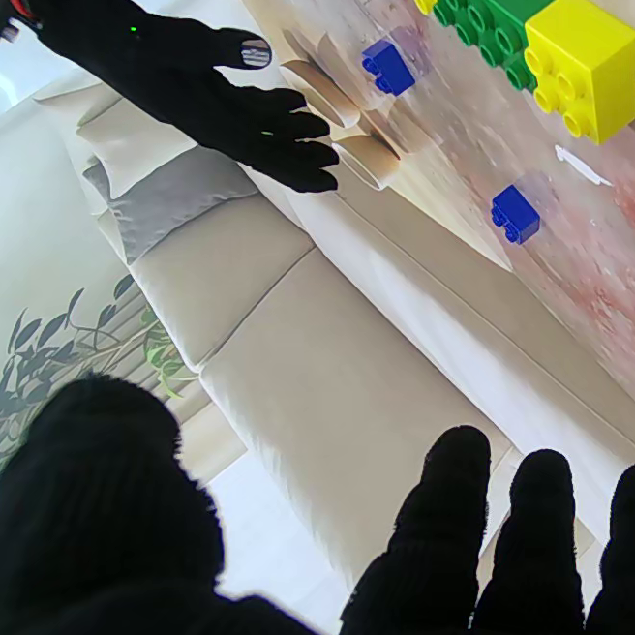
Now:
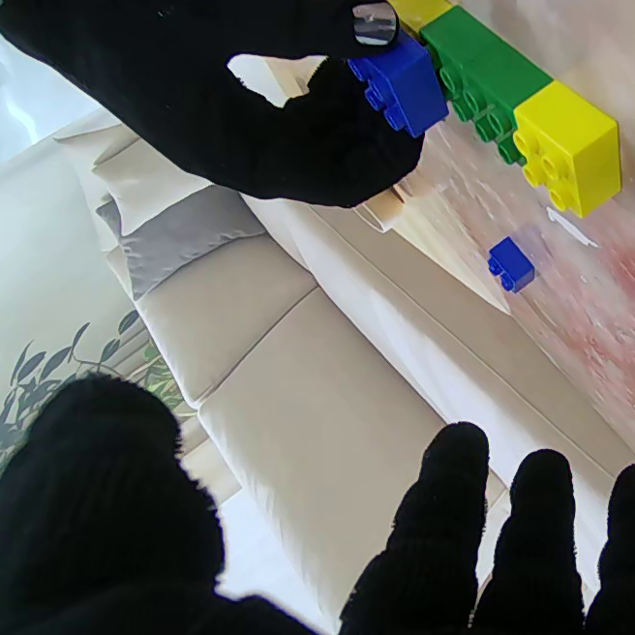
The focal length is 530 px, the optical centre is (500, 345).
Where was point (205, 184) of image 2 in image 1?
[192, 144]
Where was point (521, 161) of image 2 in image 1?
[531, 85]
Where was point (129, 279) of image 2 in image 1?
[121, 243]
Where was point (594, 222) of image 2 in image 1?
[609, 155]
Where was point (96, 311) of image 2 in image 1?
[89, 276]
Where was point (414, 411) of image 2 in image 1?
[418, 372]
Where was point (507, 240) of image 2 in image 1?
[511, 188]
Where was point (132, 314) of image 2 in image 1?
[126, 278]
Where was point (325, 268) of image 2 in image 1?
[322, 228]
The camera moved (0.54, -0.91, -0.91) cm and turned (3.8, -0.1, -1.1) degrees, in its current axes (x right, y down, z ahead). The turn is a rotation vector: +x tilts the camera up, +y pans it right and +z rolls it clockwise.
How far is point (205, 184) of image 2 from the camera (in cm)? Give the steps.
In image 1: (192, 144)
Lens distortion: small
Corrected for the turn = (192, 144) rotated by (-3.8, 0.1, 1.1) degrees = (204, 178)
Disparity in y = 178 - 184 = -6 px, too small to triangulate
Depth ≈ 86.1 cm
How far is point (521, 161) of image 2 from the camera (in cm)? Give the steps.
In image 1: (531, 85)
Lens distortion: small
Corrected for the turn = (531, 85) rotated by (-3.8, 0.1, 1.1) degrees = (536, 128)
Disparity in y = 128 - 161 = -33 px
Pixels from centre = 128 - 345 = -217 px
Depth = (focal length × move down - pixels from centre × move ahead) / disparity = (530 × (-0.91) - (-217) × (-0.91)) / (-33) = (-482.3 - 197.47) / (-33) = -679.77 / (-33) = 20.6 cm
